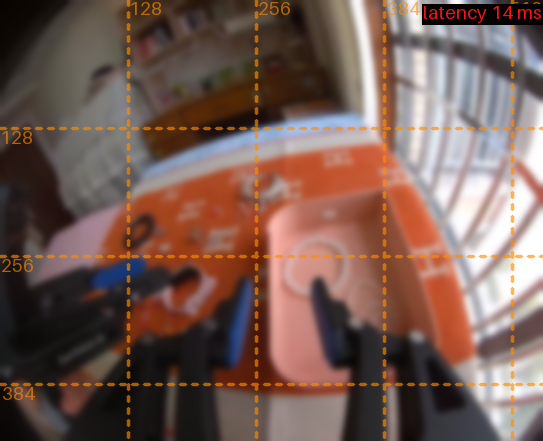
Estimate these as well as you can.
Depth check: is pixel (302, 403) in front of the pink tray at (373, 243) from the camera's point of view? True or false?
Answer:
True.
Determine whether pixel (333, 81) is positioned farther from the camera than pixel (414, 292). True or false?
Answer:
True.
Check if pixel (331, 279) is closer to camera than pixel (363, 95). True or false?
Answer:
True.
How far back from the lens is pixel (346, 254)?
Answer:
Pixel (346, 254) is at a depth of 217 millimeters.
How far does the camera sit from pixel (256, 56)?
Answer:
Pixel (256, 56) appears at a camera distance of 1111 millimeters.
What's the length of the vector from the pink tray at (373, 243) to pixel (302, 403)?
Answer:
Straight-line distance, the pink tray at (373, 243) to pixel (302, 403): 185 millimeters.
